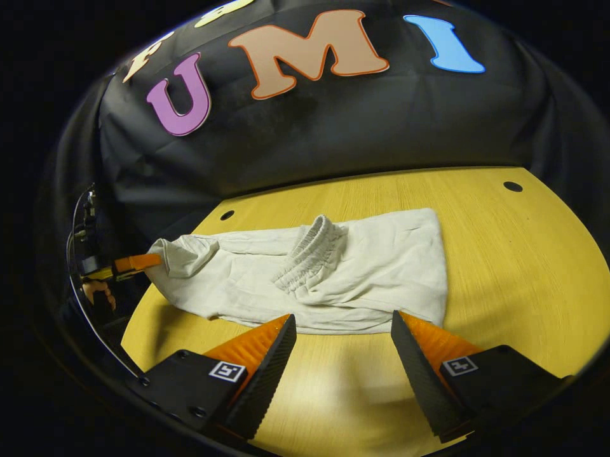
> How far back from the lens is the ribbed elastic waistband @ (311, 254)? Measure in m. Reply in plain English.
The ribbed elastic waistband @ (311, 254) sits 0.286 m from the camera.
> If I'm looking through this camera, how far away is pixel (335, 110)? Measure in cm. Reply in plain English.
The z-distance from the camera to pixel (335, 110) is 43.5 cm.
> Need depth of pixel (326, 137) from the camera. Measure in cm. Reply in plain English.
The estimated depth of pixel (326, 137) from the camera is 49.6 cm.
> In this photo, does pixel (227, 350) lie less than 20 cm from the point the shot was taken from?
Yes
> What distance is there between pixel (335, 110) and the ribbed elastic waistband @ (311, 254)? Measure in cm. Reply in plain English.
The direct distance between pixel (335, 110) and the ribbed elastic waistband @ (311, 254) works out to 41.5 cm.
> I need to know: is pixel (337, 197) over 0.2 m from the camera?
Yes
